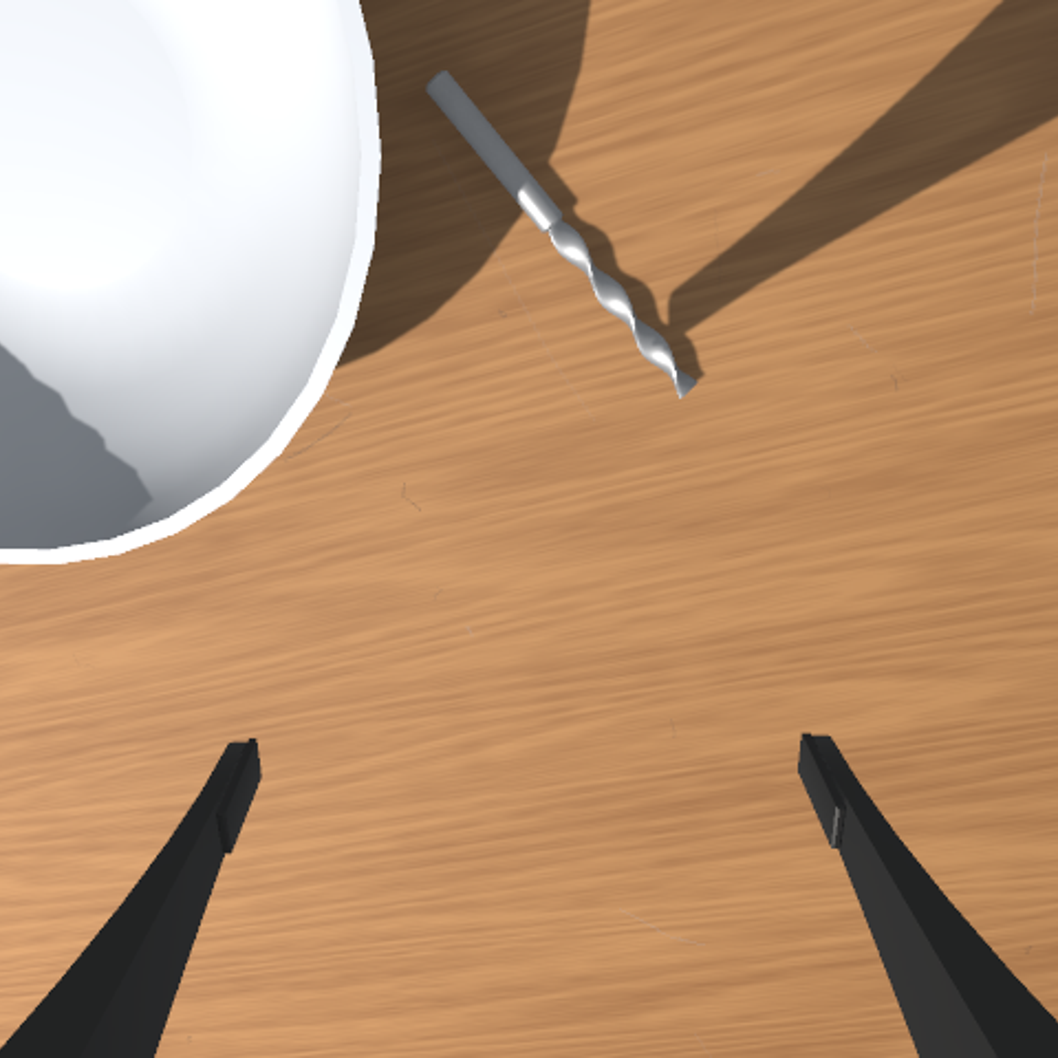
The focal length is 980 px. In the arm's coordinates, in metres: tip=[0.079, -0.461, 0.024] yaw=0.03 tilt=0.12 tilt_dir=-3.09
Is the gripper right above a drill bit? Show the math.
Drill bit: pixel (549, 219)
Going straight down, the gripper lands at: (565, 548)
Gap right in the image: about -0.002 m
Gap up in the image: about 0.067 m
Image right, in the arm's axes = (cos(yaw), sin(yaw)) = (cos(0.03), sin(0.03)) = (1.000, 0.030)
Image up, in the arm's axes = (-sin(yaw), cos(yaw)) = (-0.030, 1.000)
Move = gap right * image right + gap up * image up = -0.002 * (1.000, 0.030) + 0.067 * (-0.030, 1.000) = (-0.004, 0.067) m
Goal = tip + move = (0.079, -0.461) + (-0.004, 0.067) = (0.075, -0.394) m
Length of the move = sqrt((-0.004)^2 + 0.067^2) = 0.067 m
Lined up (within 0.02 m)? 0.067 >= 0.02, so no
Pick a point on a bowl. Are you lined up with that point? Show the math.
Bowl: pixel (69, 258)
Going straight down, the gripper lands at: (565, 548)
Gap right in the image: about -0.097 m
Gap up in the image: about 0.061 m
Image right, in the arm's axes = (cos(yaw), sin(yaw)) = (cos(0.03), sin(0.03)) = (1.000, 0.030)
Image up, in the arm's axes = (-sin(yaw), cos(yaw)) = (-0.030, 1.000)
Move = gap right * image right + gap up * image up = -0.097 * (1.000, 0.030) + 0.061 * (-0.030, 1.000) = (-0.099, 0.058) m
Goal = tip + move = (0.079, -0.461) + (-0.099, 0.058) = (-0.020, -0.403) m
Length of the move = sqrt((-0.099)^2 + 0.058^2) = 0.115 m
Lined up (within 0.02 m)? 0.115 >= 0.02, so no
